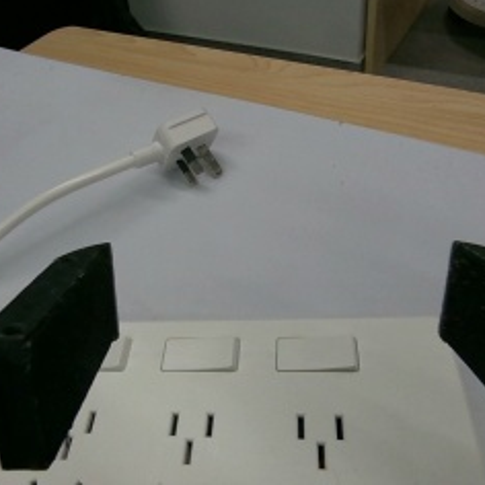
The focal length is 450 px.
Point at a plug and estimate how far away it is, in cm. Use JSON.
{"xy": [183, 136], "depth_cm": 25.7}
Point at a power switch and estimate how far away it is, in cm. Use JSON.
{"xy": [325, 354], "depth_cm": 16.4}
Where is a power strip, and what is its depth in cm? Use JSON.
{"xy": [241, 401], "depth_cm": 15.8}
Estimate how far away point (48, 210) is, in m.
0.281
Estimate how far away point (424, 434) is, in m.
0.142
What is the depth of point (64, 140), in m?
0.331
